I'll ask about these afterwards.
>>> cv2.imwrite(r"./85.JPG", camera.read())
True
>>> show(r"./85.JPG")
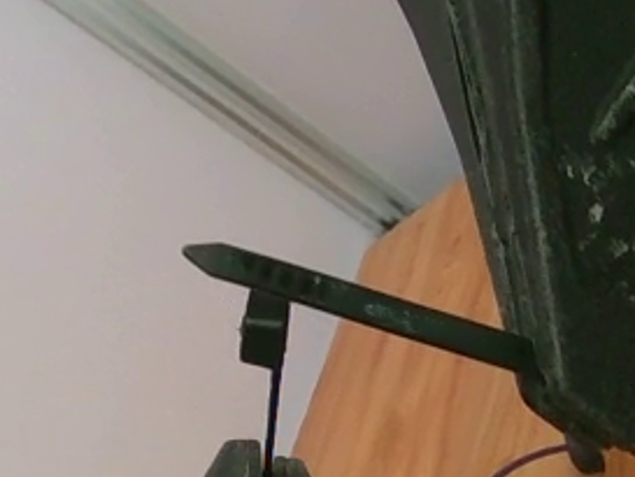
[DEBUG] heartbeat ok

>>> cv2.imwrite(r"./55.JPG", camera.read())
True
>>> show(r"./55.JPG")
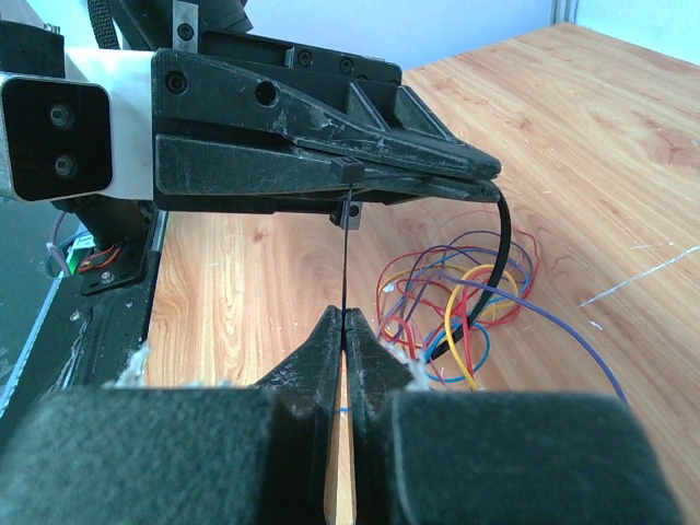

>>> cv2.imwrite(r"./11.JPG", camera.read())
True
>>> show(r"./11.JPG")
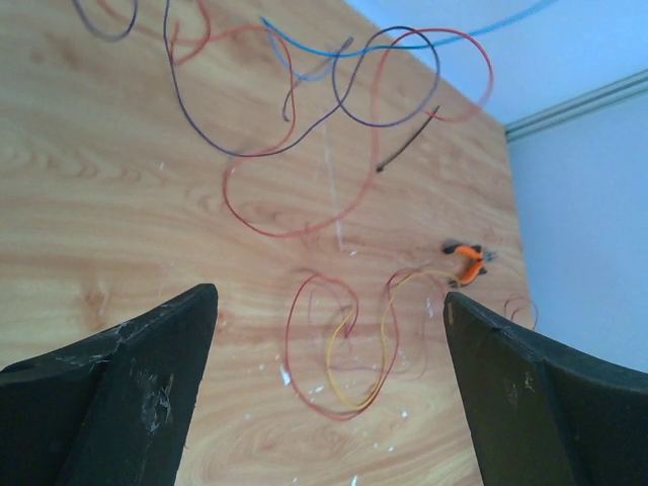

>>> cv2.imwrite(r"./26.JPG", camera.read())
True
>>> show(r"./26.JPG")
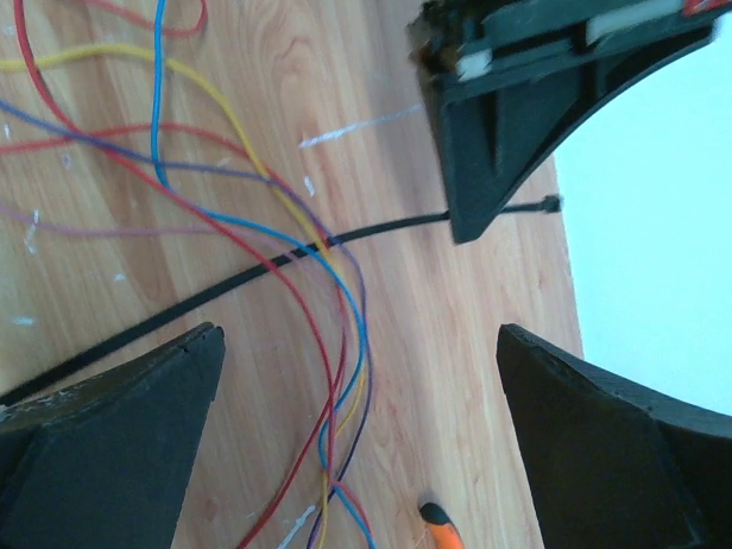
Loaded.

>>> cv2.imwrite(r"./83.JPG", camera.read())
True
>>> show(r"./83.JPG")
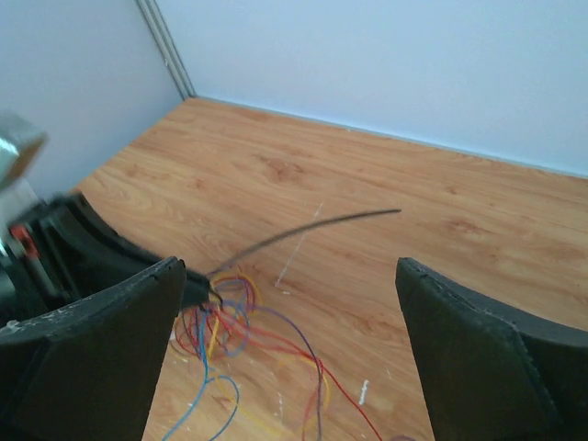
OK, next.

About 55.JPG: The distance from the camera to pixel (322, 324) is 12.4 cm.
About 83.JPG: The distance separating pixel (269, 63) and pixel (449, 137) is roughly 38.2 cm.
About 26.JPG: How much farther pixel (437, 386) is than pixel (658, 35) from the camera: 14.5 cm.
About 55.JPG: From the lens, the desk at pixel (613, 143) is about 45.7 cm away.
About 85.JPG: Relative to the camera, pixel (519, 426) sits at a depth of 44.3 cm.
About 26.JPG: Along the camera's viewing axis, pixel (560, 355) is 11.2 cm out.
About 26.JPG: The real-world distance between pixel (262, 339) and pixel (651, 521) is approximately 15.3 cm.
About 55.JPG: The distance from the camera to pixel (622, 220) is 37.2 cm.
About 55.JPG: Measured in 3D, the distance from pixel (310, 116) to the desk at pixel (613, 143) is 44.8 cm.
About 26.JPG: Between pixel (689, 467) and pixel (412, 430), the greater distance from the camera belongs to pixel (412, 430).
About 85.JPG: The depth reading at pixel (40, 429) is 61.2 cm.
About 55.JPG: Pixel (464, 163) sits 12.4 cm from the camera.
